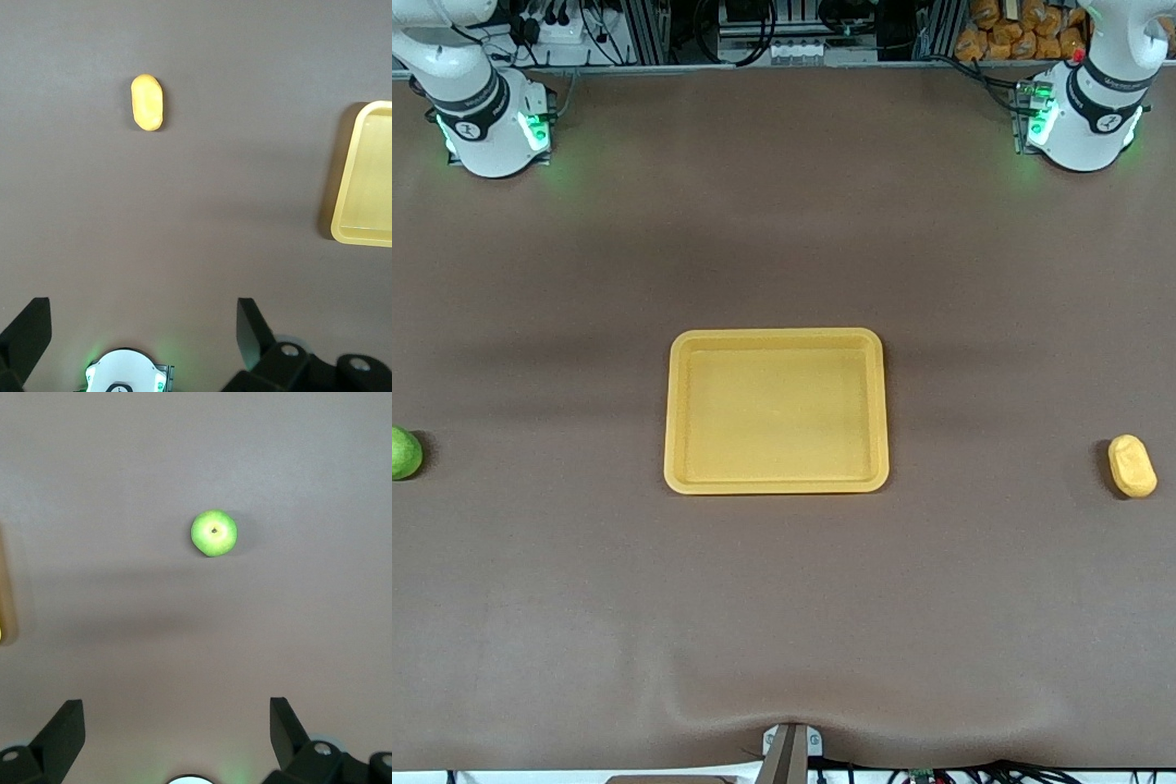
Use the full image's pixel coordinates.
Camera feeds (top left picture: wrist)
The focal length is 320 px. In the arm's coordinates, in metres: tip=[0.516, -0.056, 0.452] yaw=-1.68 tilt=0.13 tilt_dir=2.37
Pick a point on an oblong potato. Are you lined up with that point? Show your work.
Oblong potato: at (147, 102)
Spot straight below the gripper: (178, 185)
Gap right in the picture ~ -0.049 m
Gap up in the picture ~ 0.150 m
Picture right, in the arm's axes = (cos(yaw), sin(yaw)) = (cos(-1.68), sin(-1.68)) = (-0.109, -0.994)
Picture up, in the arm's axes = (-sin(yaw), cos(yaw)) = (0.994, -0.109)
Move = gap right * picture right + gap up * picture up = -0.049 * (-0.109, -0.994) + 0.150 * (0.994, -0.109) = (0.154, 0.032) m
New position = tip + move = (0.516, -0.056) + (0.154, 0.032) = (0.670, -0.024) m
Length of the move = sqrt(0.154**2 + 0.032**2) = 0.157 m
Lined up (within 0.02 m)? 0.157 >= 0.02, so no
